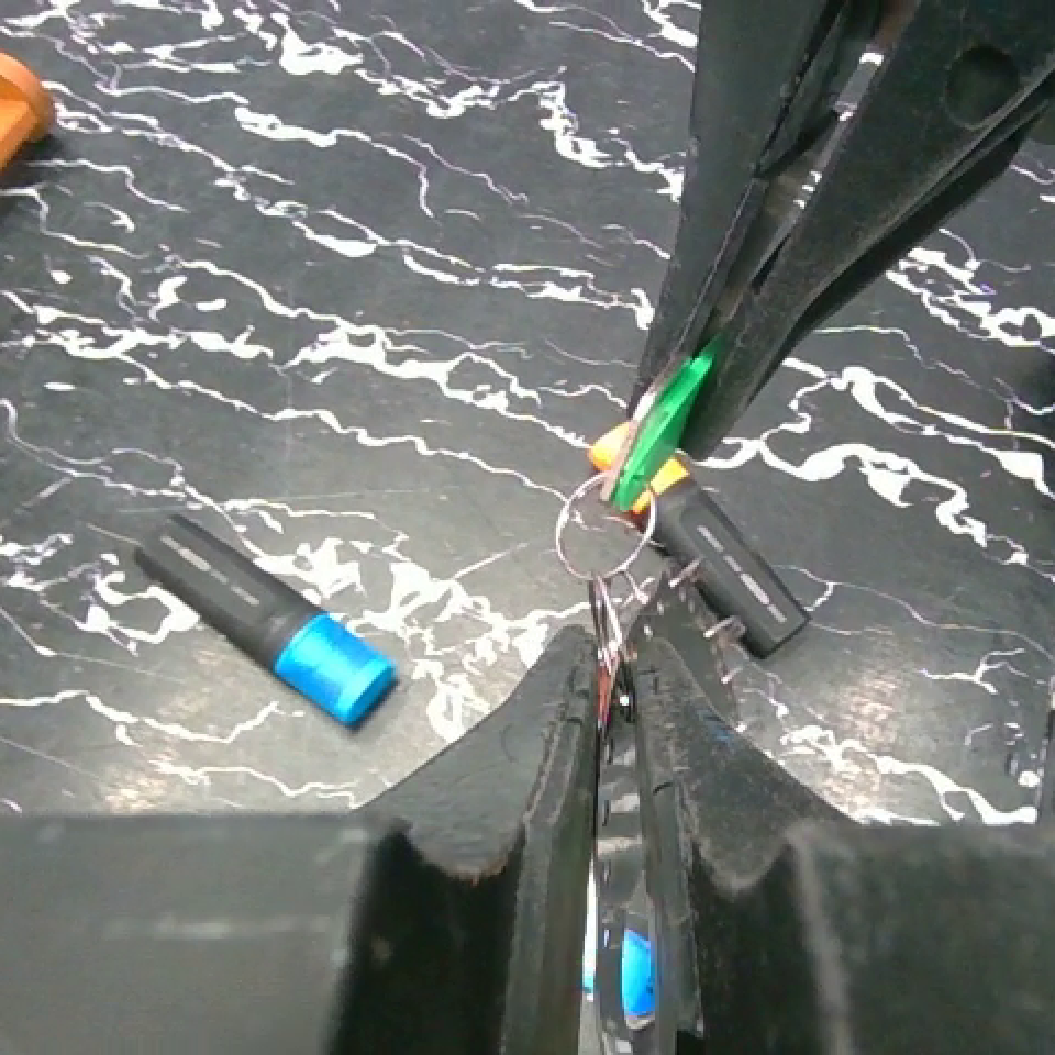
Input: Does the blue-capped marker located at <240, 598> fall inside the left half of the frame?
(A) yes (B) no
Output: (A)
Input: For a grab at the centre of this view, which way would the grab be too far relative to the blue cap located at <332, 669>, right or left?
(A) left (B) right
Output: (B)
